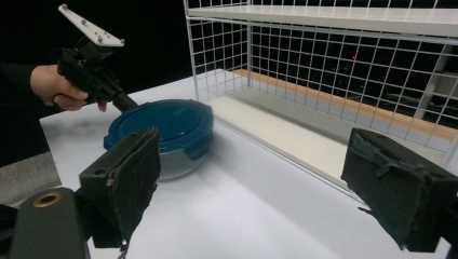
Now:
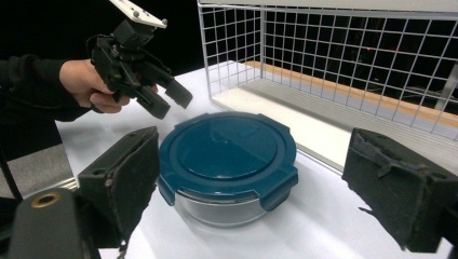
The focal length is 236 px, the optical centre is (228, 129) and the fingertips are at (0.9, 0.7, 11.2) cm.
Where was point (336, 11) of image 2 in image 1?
[317, 28]
